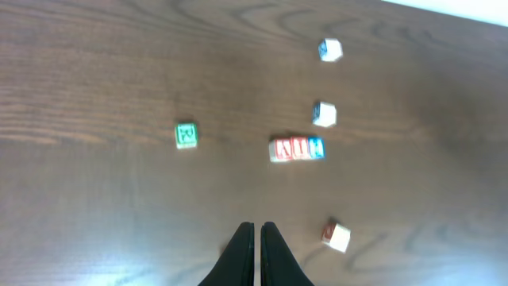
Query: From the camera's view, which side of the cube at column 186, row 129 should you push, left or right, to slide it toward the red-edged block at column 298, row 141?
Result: left
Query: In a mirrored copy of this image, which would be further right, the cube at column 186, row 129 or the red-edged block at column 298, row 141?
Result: the cube
